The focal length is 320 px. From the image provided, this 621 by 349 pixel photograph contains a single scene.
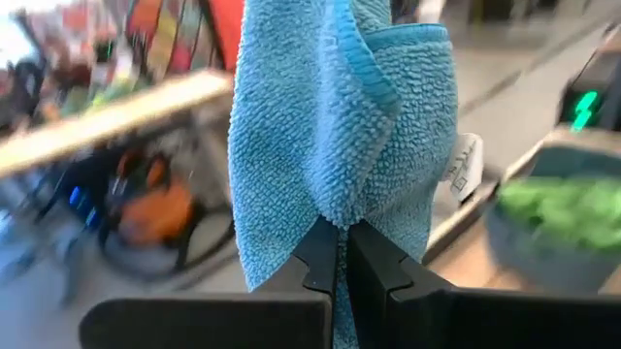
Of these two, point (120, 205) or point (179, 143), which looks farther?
point (179, 143)

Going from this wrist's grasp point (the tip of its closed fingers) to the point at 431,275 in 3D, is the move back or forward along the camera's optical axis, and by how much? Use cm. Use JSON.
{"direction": "back", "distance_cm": 4.3}

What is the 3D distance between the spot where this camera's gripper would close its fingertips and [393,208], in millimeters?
20

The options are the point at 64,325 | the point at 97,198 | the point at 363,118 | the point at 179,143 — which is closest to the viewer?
the point at 363,118

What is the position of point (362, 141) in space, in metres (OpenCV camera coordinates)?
(0.014, -0.011, 0.091)

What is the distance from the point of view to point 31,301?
6.583 feet

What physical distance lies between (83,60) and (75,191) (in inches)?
32.51

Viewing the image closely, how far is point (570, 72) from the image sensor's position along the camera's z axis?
3164 mm

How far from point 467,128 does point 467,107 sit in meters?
0.47

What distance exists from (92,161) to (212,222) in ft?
2.79

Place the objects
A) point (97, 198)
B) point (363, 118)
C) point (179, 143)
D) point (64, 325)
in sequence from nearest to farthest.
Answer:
point (363, 118) < point (64, 325) < point (97, 198) < point (179, 143)

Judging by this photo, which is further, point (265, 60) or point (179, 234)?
point (179, 234)

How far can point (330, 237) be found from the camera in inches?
3.38

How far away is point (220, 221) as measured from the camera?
224.9 cm

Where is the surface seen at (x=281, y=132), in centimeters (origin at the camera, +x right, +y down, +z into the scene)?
(-1.1, -1.5, 10.9)

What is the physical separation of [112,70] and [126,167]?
2.046 feet

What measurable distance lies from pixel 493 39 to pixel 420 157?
18.910 ft

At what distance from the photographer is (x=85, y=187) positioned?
200.2 cm

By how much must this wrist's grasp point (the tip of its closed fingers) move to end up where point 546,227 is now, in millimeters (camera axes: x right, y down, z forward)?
(358, 60, 379)

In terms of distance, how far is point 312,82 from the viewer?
0.10m

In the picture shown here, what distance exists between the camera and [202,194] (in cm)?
255.6

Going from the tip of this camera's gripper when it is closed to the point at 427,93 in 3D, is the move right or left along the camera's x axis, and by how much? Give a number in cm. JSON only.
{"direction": "right", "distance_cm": 2.6}

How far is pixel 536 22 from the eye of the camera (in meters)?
4.96

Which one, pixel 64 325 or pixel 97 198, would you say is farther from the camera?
pixel 97 198

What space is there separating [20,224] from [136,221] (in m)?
0.76

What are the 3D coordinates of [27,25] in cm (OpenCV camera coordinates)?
(-161.8, -86.1, 177.0)

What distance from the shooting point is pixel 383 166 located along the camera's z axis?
0.10 meters
